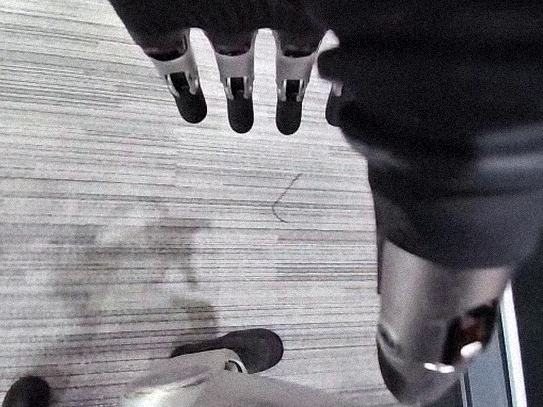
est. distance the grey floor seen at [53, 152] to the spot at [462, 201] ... 638mm
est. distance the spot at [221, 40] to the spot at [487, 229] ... 105mm
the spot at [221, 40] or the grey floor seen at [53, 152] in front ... the spot at [221, 40]
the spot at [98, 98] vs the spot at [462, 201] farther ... the spot at [98, 98]
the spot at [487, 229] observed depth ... 63mm
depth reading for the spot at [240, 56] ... 138mm
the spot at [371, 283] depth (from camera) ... 615mm
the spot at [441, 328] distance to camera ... 81mm
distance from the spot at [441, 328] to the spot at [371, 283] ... 567mm
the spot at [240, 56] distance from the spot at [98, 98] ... 554mm
